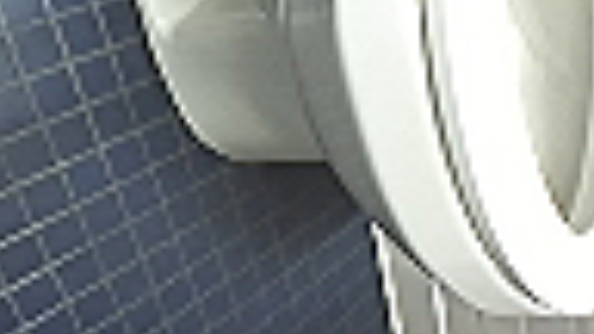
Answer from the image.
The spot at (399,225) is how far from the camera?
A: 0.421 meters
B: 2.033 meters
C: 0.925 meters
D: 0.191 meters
A

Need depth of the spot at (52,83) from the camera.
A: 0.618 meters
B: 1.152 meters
A

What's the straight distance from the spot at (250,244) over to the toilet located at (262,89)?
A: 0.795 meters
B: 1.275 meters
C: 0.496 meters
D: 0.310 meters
D

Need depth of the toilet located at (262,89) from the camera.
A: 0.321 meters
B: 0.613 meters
B

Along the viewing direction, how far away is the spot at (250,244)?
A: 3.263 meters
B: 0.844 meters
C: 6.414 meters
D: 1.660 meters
B

